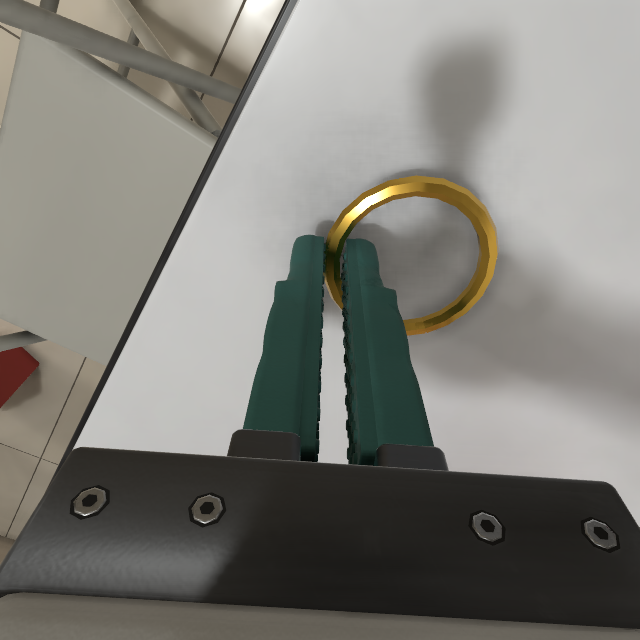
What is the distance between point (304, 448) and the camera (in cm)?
7.9

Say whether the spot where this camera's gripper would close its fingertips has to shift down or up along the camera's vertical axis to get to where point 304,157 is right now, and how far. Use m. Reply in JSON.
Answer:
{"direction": "up", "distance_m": 0.041}

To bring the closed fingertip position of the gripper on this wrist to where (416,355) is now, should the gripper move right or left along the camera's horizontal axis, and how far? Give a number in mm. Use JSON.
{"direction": "right", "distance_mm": 45}

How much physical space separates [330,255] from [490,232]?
0.058 meters

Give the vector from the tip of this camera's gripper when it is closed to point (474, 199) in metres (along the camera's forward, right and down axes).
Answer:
(-0.017, 0.048, -0.017)

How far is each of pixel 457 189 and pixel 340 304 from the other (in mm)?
60

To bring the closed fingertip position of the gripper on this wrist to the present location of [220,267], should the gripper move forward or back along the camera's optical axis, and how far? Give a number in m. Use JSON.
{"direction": "forward", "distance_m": 0.034}

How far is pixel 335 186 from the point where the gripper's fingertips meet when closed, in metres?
0.033

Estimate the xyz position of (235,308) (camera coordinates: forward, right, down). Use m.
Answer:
(0.212, -0.042, -0.006)

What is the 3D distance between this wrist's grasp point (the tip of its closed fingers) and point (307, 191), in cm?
3.4

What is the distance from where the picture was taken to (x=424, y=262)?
0.196 meters

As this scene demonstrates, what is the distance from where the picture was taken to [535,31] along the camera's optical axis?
0.148 meters

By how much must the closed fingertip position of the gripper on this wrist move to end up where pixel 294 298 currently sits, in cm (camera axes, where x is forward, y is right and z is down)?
(-4.5, -1.2, 1.8)

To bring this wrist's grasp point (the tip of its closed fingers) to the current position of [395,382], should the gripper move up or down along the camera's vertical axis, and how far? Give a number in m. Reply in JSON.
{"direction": "down", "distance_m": 0.038}

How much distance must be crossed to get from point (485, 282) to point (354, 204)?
0.060 meters

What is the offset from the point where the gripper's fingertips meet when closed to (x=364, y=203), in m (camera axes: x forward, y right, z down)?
(-0.017, 0.010, -0.016)

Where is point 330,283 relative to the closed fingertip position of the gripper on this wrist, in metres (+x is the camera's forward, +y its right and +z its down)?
(0.001, -0.001, 0.010)

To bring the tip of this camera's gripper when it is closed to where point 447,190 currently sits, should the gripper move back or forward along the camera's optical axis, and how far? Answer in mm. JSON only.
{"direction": "back", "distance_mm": 20}

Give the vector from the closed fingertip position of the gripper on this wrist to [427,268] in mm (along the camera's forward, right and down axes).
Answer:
(31, 44, 1)

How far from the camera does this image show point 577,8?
0.144 m
